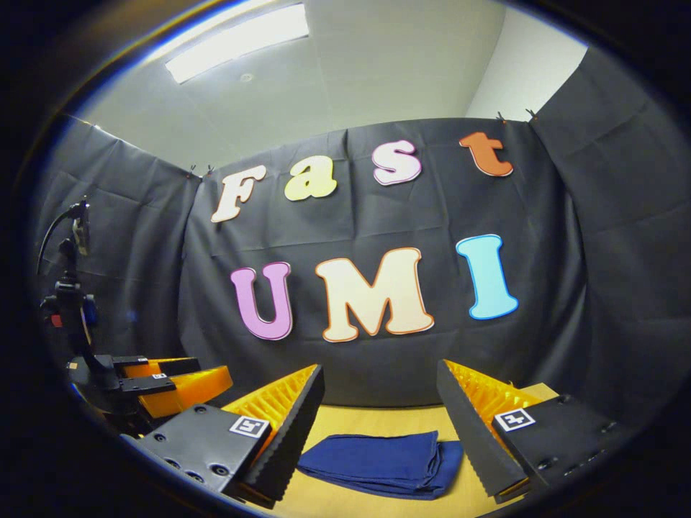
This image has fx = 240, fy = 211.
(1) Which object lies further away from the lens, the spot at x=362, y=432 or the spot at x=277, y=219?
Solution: spot at x=277, y=219
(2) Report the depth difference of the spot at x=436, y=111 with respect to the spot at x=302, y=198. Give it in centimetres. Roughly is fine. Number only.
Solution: 76
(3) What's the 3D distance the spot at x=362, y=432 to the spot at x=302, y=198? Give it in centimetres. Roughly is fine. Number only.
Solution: 92
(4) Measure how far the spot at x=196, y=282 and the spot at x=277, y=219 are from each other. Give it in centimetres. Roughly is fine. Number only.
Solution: 51
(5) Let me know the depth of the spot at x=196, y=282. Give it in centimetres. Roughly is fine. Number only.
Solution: 89
